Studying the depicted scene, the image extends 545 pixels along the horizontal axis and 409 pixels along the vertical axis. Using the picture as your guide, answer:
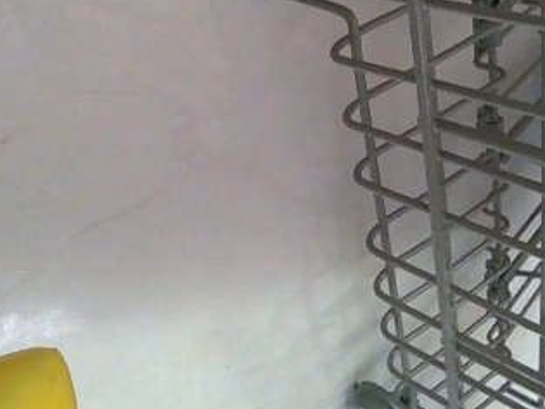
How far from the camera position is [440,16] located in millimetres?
339

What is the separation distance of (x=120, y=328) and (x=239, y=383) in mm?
85

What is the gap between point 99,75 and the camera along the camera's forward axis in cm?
22.2

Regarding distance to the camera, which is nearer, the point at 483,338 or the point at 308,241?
the point at 308,241

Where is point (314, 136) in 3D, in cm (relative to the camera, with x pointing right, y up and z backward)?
(1.9, 3.1, -30.8)

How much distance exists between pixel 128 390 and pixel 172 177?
8.7 centimetres

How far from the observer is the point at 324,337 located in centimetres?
36.8

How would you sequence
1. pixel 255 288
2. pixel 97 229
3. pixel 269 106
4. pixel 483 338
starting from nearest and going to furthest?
pixel 97 229 < pixel 269 106 < pixel 255 288 < pixel 483 338

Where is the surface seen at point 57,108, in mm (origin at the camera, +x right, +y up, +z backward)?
(-67, 30, -216)

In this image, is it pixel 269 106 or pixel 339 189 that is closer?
pixel 269 106

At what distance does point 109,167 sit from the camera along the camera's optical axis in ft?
0.778

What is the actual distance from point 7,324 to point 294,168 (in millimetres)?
133

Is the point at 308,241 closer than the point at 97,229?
No

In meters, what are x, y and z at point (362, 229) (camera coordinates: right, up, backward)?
(0.048, -0.013, -0.360)

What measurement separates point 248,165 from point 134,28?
0.081m

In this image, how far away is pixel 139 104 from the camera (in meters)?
0.237

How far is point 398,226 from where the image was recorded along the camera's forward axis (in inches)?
14.77

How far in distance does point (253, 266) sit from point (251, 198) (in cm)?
3.4

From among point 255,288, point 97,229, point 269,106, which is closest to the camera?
point 97,229

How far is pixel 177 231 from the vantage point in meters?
0.270

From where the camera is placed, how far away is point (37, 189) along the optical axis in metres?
0.221

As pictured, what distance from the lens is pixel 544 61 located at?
1.373ft

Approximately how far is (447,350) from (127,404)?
0.135 m
